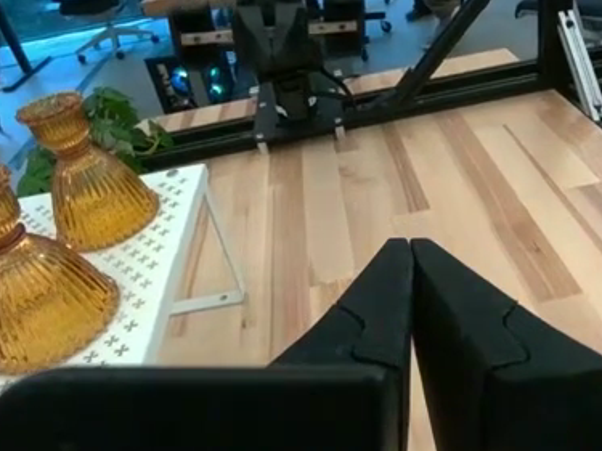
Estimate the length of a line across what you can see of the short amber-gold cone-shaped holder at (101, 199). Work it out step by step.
Real size ≈ 10.7 cm
Opposite edges: (65, 93), (116, 242)
Size in the image = √((116 - 65)² + (242 - 93)²) = 157 px
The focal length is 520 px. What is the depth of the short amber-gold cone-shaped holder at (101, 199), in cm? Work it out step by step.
Depth = focal length · real size / size in the image = 520 · 10.7 / 157 = 35.4 cm
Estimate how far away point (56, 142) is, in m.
0.346
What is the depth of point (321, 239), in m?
0.582
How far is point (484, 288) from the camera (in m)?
0.082
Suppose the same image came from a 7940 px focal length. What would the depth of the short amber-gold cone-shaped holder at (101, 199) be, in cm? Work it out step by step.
Depth = focal length · real size / size in the image = 7940 · 10.7 / 157 = 541.1 cm
